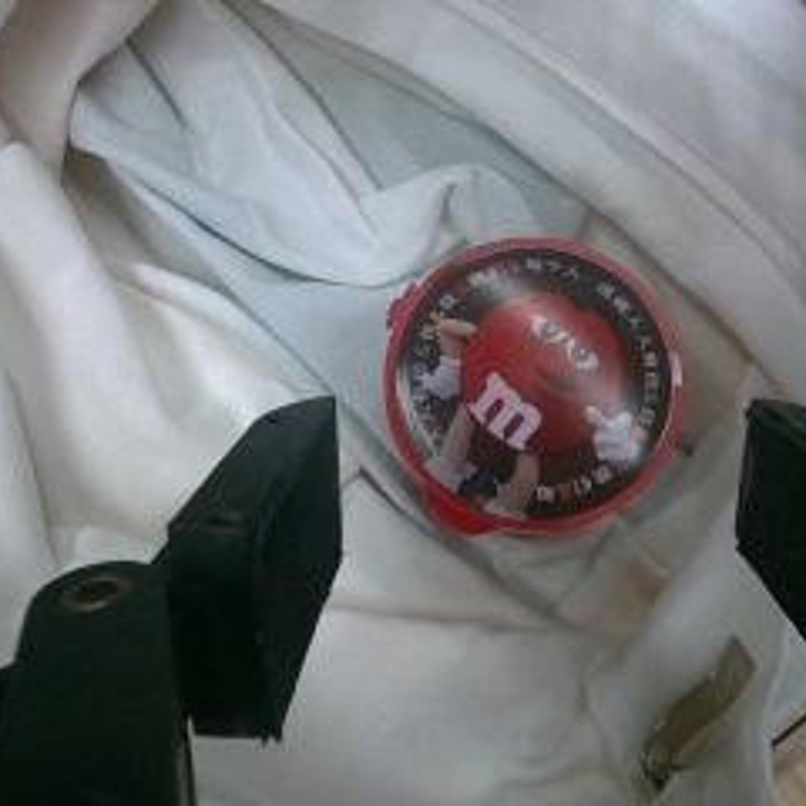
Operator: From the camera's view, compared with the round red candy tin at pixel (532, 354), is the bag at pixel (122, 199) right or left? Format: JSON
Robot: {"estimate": "left"}
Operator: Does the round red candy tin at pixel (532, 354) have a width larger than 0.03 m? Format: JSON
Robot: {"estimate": true}
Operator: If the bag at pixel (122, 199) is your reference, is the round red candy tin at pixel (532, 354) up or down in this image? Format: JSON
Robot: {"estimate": "down"}
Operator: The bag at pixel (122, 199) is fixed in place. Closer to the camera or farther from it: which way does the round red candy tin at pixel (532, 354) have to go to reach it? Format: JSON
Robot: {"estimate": "farther"}
